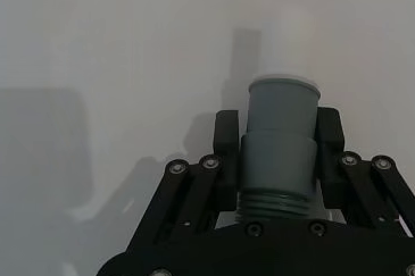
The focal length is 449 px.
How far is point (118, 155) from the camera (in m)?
0.173
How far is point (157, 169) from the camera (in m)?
0.171
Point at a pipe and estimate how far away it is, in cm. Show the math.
Location: (279, 143)
Opposite edges: (243, 146), (316, 150)
Apparent size = √((316 - 243)² + (150 - 146)²) = 73 px
Real size ≈ 2.6 cm
Distance = focal length × real size / apparent size = 449 × 2.6 / 73 = 16.0 cm
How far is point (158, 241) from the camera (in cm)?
12.6
